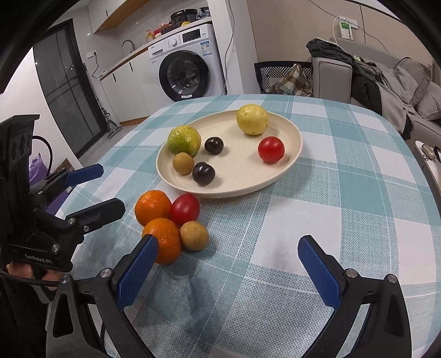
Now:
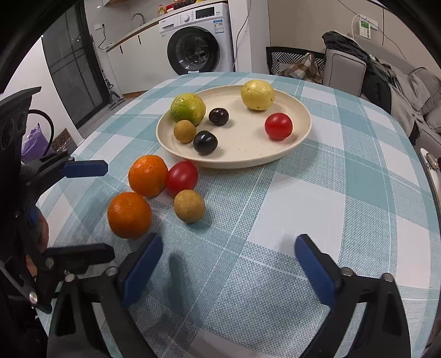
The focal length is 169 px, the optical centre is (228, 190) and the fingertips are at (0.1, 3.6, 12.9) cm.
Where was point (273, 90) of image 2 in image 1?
[266, 113]
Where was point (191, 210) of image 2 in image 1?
[196, 239]
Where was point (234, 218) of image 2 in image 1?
[236, 243]
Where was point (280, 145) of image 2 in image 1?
[274, 168]
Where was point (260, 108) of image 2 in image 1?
[255, 132]
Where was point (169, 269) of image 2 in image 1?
[181, 295]
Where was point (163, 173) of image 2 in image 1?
[167, 207]
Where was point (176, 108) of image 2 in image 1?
[172, 141]
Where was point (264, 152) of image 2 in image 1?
[260, 177]
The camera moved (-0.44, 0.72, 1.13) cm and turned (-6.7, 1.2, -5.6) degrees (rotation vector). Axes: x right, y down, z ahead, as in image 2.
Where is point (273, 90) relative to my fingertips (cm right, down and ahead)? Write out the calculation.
Same point in image 1: (266, 113)
Lens distortion: too large to triangulate
Estimated depth ≈ 20.4 cm
Right of the camera ≈ 6.3 cm
Down from the camera ≈ -14.2 cm
Offset = (right, down, depth) − fingertips = (6.3, -14.2, 20.4) − (0.1, 3.6, 12.9) = (6.2, -17.8, 7.5) cm
If I closed now, would that point be between the fingertips? no
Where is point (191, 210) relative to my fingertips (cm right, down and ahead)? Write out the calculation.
Same point in image 1: (196, 239)
Lens distortion: small
Corrected for the turn = (196, 239) rotated by (6.7, -1.2, 5.6) degrees = (190, 215)
Disparity in y = 215 − 210 = 5 px, too small to triangulate
Estimated depth ≈ 12.3 cm
Right of the camera = (x − centre x) × depth / focal length = (191 − 228) × 12.3 / 169 = -2.7 cm
Down from the camera = (y − centre y) × depth / focal length = (210 − 190) × 12.3 / 169 = 1.5 cm
Offset = (right, down, depth) − fingertips = (-2.7, 1.5, 12.3) − (0.1, 3.6, 12.9) = (-2.8, -2.1, -0.6) cm
If I closed now, would that point be between the fingertips? no
